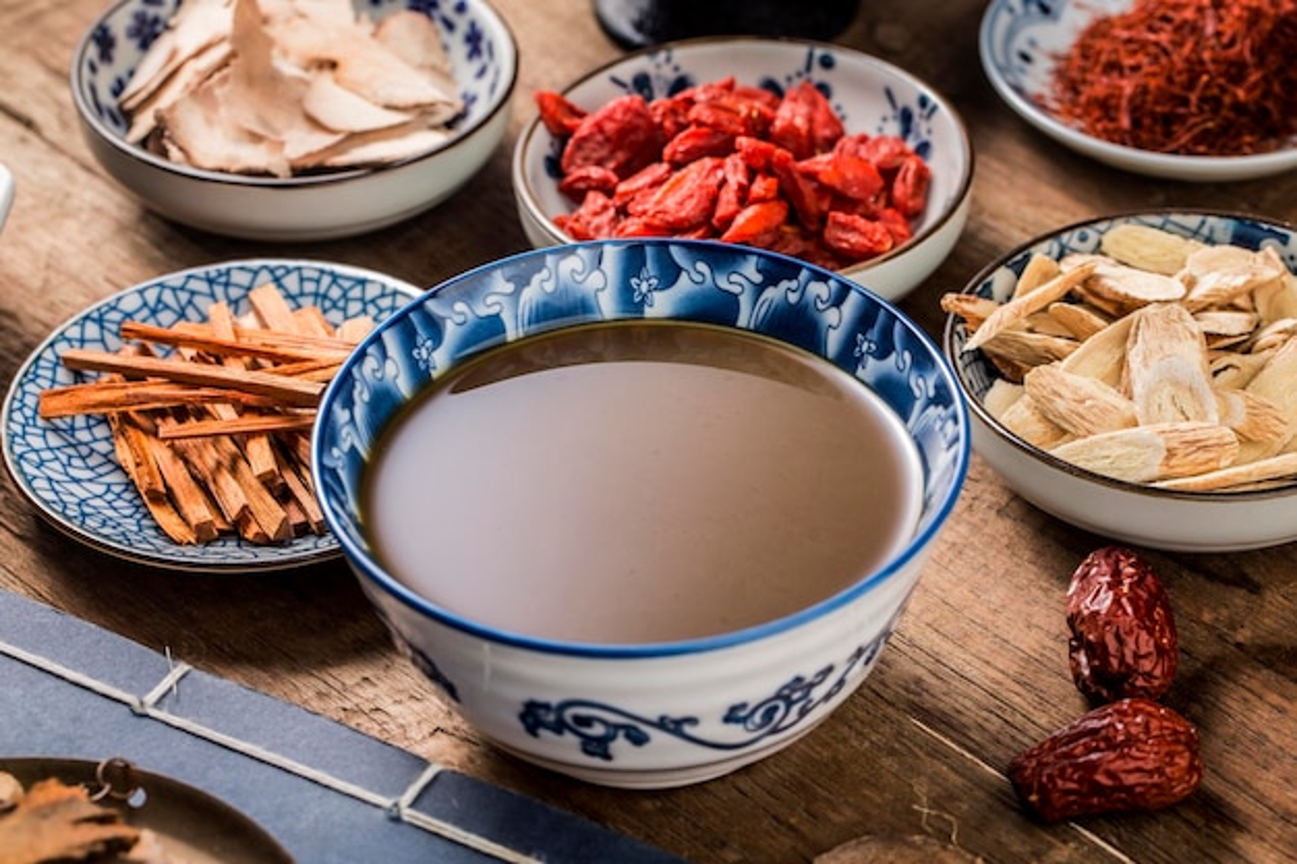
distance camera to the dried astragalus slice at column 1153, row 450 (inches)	18
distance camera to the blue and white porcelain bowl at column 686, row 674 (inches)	15
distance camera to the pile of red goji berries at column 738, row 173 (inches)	21
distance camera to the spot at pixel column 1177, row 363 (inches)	19
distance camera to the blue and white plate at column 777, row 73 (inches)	24
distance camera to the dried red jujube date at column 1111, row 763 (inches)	17
